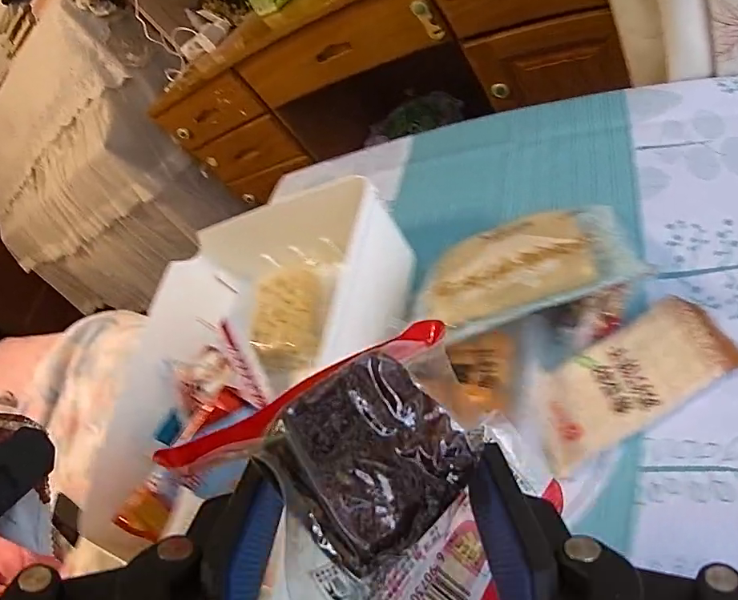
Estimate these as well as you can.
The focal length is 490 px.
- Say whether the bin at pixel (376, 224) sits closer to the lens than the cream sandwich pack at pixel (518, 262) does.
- No
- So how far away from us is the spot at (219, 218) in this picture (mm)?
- About 1499mm
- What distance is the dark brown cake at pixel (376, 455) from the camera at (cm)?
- About 9.9cm
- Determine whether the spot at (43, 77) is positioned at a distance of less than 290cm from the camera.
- Yes
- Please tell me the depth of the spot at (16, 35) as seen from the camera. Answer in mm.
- About 1199mm
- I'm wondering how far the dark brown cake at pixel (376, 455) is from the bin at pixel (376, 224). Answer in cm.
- About 26.7cm
